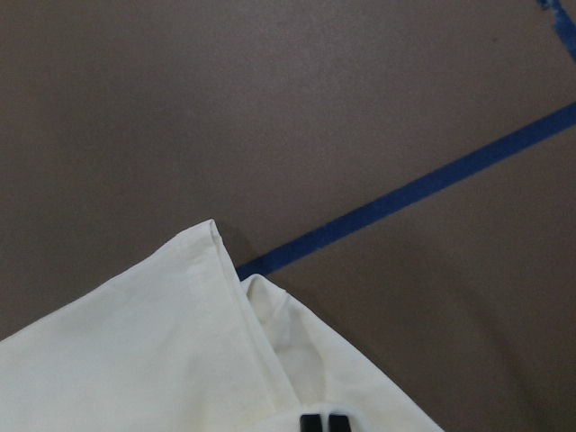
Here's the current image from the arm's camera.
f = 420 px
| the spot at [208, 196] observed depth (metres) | 0.218 |
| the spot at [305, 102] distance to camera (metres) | 0.221 |
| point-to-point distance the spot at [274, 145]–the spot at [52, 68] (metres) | 0.136 |
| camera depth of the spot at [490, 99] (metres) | 0.212 |
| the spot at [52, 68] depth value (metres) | 0.236 |
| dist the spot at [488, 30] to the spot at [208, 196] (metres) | 0.171 |
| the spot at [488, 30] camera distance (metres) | 0.217 |
